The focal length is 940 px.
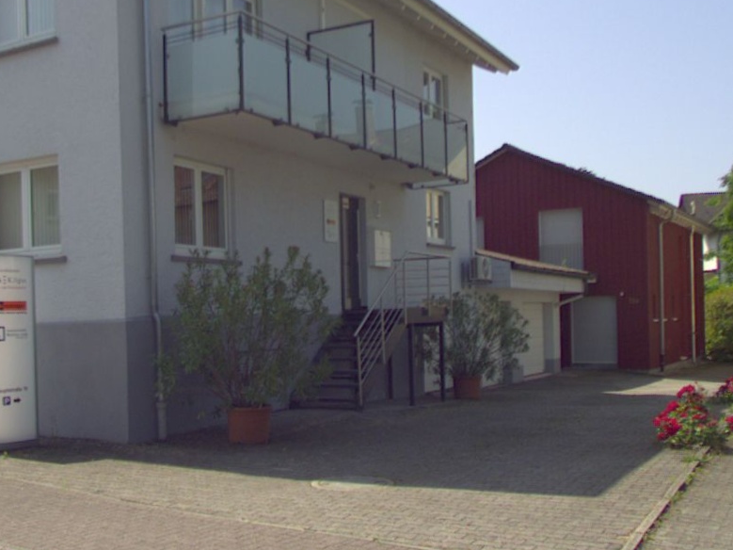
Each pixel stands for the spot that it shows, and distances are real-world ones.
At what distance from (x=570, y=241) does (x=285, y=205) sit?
18.5m

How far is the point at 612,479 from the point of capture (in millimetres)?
9033

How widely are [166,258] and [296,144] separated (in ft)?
9.82

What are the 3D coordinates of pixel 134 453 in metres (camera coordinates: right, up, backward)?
(-2.80, -2.08, -10.97)

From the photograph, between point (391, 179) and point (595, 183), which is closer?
point (391, 179)

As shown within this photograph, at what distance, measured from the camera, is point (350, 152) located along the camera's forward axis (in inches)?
576

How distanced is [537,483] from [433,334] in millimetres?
10555

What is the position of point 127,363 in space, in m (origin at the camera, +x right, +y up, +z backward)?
(-2.88, -1.03, -11.04)

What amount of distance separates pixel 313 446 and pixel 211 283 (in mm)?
2467

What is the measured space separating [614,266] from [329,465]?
22.4 metres

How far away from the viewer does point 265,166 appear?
14.4 meters

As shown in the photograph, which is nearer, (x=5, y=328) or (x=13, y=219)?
(x=5, y=328)

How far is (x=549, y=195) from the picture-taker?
104 feet

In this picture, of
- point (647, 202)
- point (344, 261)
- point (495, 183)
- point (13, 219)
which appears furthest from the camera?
point (495, 183)

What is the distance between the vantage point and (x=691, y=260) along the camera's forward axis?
36.9 m

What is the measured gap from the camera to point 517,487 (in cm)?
874

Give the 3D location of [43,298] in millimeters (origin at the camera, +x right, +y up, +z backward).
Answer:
(-4187, -280, -11756)

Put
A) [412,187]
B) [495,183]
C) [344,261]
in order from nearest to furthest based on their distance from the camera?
[344,261], [412,187], [495,183]

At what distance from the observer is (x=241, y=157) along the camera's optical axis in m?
13.8

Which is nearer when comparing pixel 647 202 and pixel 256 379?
pixel 256 379

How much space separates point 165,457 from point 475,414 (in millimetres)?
6277

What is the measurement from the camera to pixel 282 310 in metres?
10.6

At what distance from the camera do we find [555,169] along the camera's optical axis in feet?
103
